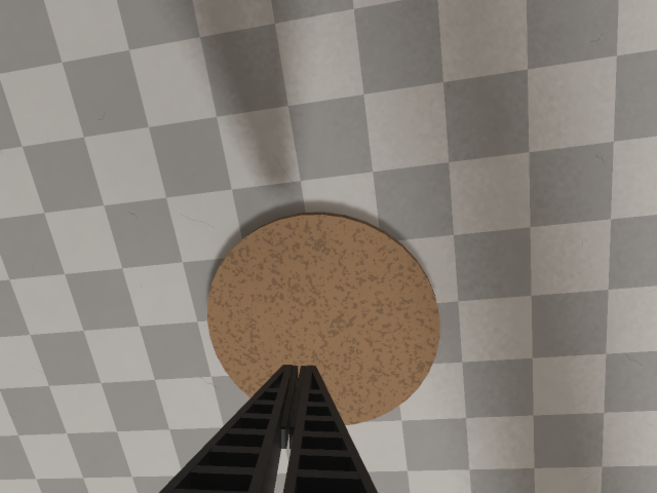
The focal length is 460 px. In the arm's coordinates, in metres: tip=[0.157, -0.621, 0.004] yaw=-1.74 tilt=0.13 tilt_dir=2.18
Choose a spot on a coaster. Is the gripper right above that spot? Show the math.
Coaster: pixel (326, 311)
Where the gripper would land: (318, 313)
Offset right in the image ~ 0.003 m
Offset up in the image ~ 0.001 m
Image right, in the arm's axes = (cos(yaw), sin(yaw)) = (cos(-1.74), sin(-1.74)) = (-0.168, -0.986)
Image up, in the arm's axes = (-sin(yaw), cos(yaw)) = (0.986, -0.168)
Move = offset right * image right + offset up * image up = 0.003 * (-0.168, -0.986) + 0.001 * (0.986, -0.168) = (0.000, -0.003) m
New position = tip + move = (0.157, -0.621) + (0.000, -0.003) = (0.157, -0.624) m
Distance to move = sqrt(0.000**2 + (-0.003)**2) = 0.003 m
Lined up (within 0.02 m)? 0.003 < 0.02, so yes
